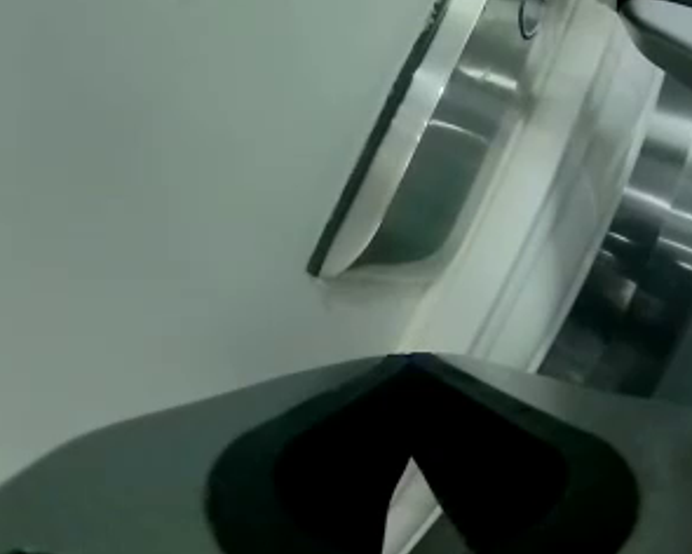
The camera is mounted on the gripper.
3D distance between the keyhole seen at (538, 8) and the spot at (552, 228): 108 millimetres
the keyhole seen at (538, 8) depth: 94 millimetres
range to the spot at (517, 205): 149 millimetres
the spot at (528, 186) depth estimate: 145 millimetres
